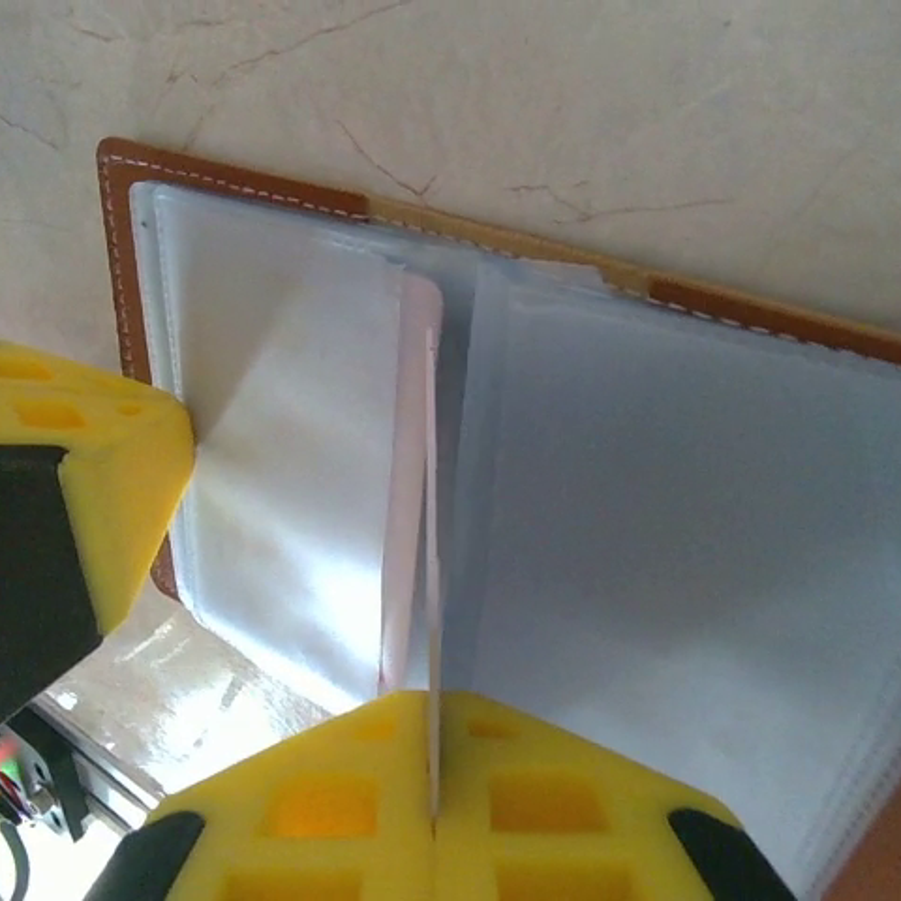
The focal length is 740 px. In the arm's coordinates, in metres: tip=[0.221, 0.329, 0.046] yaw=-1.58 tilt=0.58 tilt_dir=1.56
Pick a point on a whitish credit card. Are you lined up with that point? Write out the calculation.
Whitish credit card: at (430, 472)
Where the gripper would land: (528, 614)
Error right in the picture ≈ -0.016 m
Error up in the picture ≈ 0.021 m
Picture right, in the arm's axes = (cos(yaw), sin(yaw)) = (cos(-1.58), sin(-1.58)) = (-0.009, -1.000)
Picture up, in the arm's axes = (-sin(yaw), cos(yaw)) = (1.000, -0.009)
Move = error right × picture right + error up × picture up = -0.016 × (-0.009, -1.000) + 0.021 × (1.000, -0.009) = (0.021, 0.016) m
Target = tip + move = (0.221, 0.329) + (0.021, 0.016) = (0.242, 0.345) m
Length of the move = √(0.021² + 0.016²) = 0.026 m
Lined up (within 0.02 m)? 0.026 ≥ 0.02, so no
